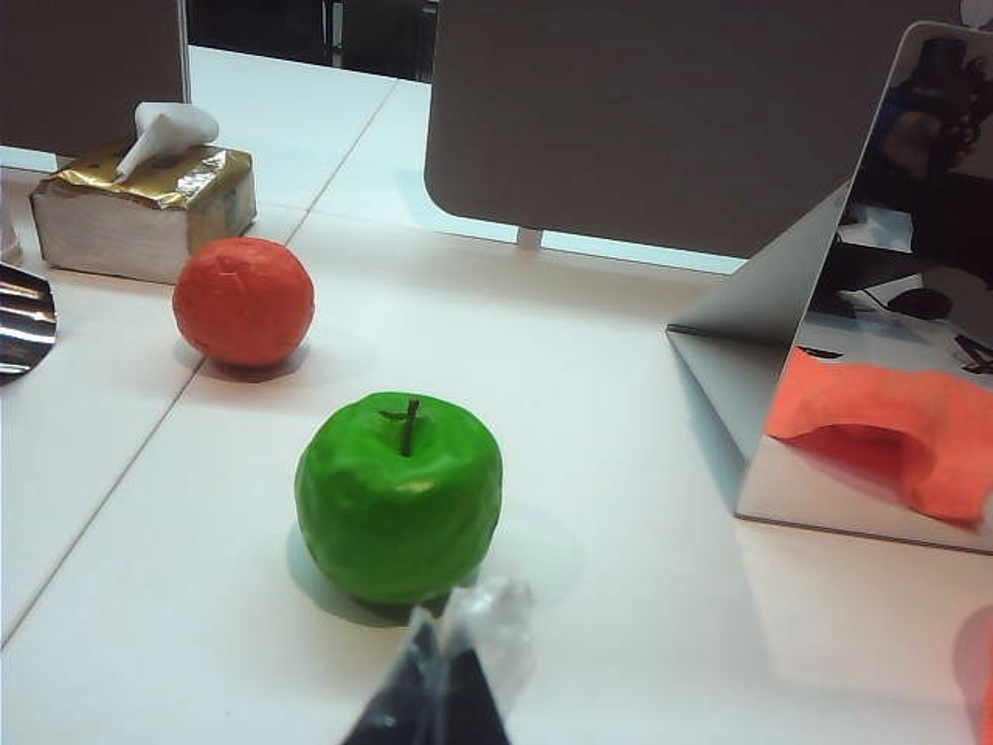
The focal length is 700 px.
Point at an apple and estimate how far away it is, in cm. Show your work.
Pixel: (401, 494)
Endpoints: (384, 606), (410, 394)
Apparent size = √((410 − 384)² + (606 − 394)²) = 214 px
Real size ≈ 8.0 cm
Distance from the camera = focal length × real size ÷ apparent size = 700 × 8.0 ÷ 214 = 26.2 cm
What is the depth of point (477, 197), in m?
0.624
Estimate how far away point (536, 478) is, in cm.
36.6
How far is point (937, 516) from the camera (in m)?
0.355
